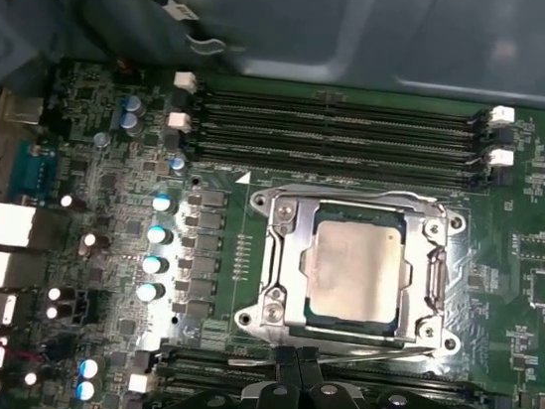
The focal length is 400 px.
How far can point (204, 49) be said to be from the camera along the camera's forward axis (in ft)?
0.60

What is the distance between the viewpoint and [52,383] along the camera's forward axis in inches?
6.91

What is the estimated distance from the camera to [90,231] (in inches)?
7.00

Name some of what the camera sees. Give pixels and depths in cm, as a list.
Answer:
- cpu cover (290, 230): 18.3 cm

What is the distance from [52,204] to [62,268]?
0.03m

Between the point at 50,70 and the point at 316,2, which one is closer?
the point at 316,2

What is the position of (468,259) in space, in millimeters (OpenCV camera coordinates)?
(92, 26, 184)

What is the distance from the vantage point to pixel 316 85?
19.8cm

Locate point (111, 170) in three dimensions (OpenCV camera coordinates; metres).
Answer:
(-0.079, -0.017, 0.193)

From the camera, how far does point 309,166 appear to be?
0.624 feet

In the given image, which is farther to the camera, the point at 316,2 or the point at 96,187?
the point at 96,187

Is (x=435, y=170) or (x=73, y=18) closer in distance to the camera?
(x=73, y=18)

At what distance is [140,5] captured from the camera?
0.16 metres

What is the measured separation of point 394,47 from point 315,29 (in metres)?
0.03

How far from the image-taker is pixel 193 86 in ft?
0.60

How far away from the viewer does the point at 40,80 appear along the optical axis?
0.19 m

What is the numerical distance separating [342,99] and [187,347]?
5.49 inches

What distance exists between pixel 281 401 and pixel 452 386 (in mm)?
107
